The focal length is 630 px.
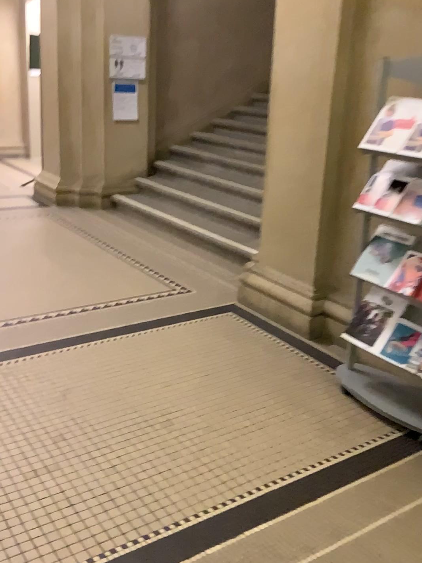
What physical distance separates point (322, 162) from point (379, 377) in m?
1.24

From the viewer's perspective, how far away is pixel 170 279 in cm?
462

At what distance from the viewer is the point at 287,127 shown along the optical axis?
375 cm

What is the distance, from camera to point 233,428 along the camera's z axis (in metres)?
2.80

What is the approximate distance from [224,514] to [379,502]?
1.90 ft

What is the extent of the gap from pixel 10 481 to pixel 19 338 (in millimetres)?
1315

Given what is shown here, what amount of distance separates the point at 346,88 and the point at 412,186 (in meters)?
0.88

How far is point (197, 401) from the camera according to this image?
9.89ft

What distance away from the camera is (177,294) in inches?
171

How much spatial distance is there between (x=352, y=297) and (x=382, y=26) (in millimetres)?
1423

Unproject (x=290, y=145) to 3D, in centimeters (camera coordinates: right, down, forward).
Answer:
(48, -82, 376)

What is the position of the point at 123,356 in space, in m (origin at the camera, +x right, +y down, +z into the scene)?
(-0.47, 0.40, 3.43)

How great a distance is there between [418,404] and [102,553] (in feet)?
5.20

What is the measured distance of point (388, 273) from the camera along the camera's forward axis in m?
2.86

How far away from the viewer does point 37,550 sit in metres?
2.07

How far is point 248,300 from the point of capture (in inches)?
165

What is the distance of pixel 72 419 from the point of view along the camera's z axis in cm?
280

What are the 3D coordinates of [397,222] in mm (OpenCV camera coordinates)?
(841, -265, 2830)
